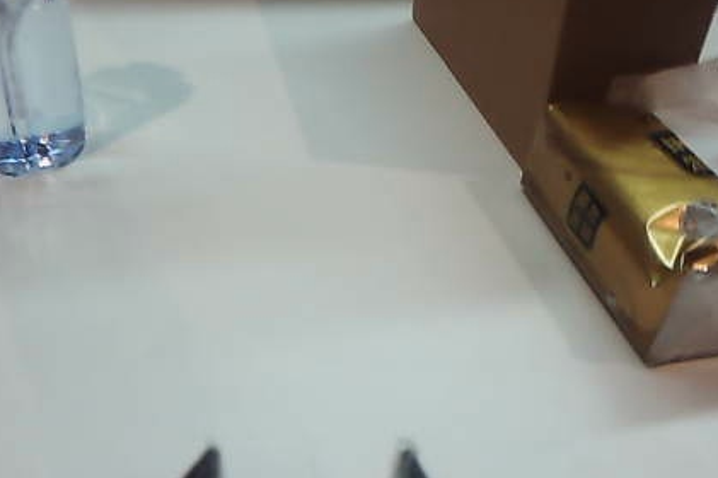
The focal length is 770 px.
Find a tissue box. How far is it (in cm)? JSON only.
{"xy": [683, 262], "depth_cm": 32.1}
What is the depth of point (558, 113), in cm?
41.1
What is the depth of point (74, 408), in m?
0.293
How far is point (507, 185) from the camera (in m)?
0.450
